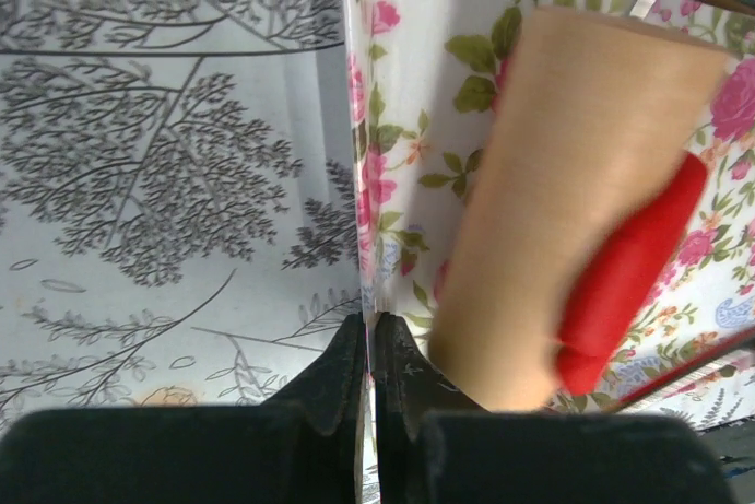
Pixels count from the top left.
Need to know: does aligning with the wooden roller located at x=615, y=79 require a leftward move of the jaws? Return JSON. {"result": false}
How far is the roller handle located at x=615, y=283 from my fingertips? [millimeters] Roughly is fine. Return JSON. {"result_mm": 73}
